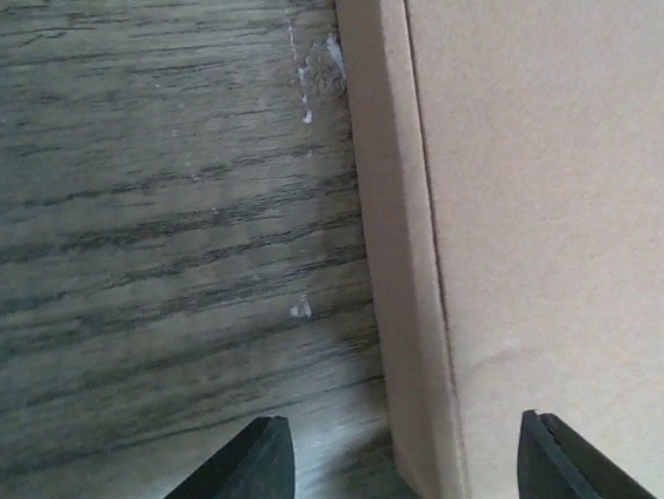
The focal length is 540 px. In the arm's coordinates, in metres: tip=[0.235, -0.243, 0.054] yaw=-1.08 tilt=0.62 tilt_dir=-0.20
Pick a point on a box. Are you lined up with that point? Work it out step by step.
Box: pixel (595, 102)
Spot straight below the gripper: (333, 393)
Error right in the picture ~ 0.055 m
Error up in the picture ~ 0.071 m
Picture right, in the arm's axes = (cos(yaw), sin(yaw)) = (cos(-1.08), sin(-1.08)) = (0.471, -0.882)
Picture up, in the arm's axes = (-sin(yaw), cos(yaw)) = (0.882, 0.471)
Move = error right * picture right + error up * picture up = 0.055 * (0.471, -0.882) + 0.071 * (0.882, 0.471) = (0.089, -0.015) m
Target = tip + move = (0.235, -0.243) + (0.089, -0.015) = (0.324, -0.258) m
Length of the move = sqrt(0.089**2 + (-0.015)**2) = 0.090 m
Lined up (within 0.02 m)? 0.090 >= 0.02, so no
